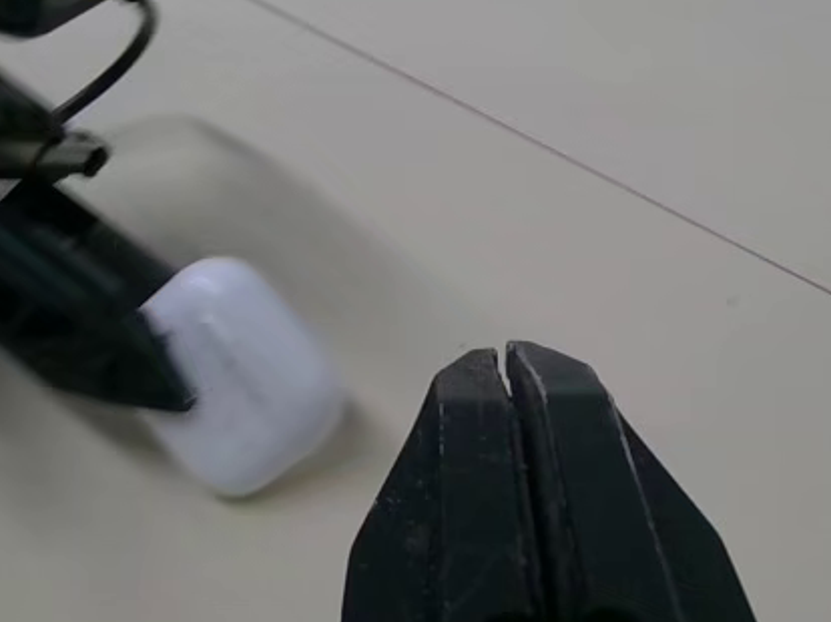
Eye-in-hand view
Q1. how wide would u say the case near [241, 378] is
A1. Looks like 45 mm.

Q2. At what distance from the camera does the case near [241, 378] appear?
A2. I'd estimate 186 mm.

